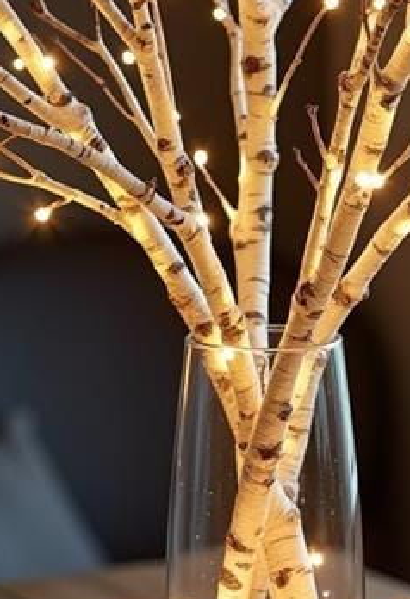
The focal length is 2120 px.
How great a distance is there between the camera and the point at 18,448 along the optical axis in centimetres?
358

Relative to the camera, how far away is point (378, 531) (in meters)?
3.92

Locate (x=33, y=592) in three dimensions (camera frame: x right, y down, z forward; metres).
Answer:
(-0.20, 0.34, 2.49)

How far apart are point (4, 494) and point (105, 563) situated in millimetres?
257

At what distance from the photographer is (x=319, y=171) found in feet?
12.5

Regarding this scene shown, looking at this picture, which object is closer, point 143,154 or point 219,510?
point 219,510

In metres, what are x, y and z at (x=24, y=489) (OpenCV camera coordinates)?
(-0.30, 0.32, 3.53)

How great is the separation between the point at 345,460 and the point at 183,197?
25 centimetres

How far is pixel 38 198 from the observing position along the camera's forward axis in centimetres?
377

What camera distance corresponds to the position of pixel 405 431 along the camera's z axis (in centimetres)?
385

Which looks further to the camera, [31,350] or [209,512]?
[31,350]

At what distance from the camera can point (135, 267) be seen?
12.3 ft

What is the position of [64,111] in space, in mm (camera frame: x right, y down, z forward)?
(-109, -147, 1646)

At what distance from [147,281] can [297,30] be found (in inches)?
22.0

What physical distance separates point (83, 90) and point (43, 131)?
216 cm

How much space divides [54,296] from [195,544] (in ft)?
6.62

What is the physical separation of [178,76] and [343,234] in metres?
2.27

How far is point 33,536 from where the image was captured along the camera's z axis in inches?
138

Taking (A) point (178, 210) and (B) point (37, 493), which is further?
(B) point (37, 493)

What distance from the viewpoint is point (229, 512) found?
67.5 inches

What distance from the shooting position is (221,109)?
3907 millimetres
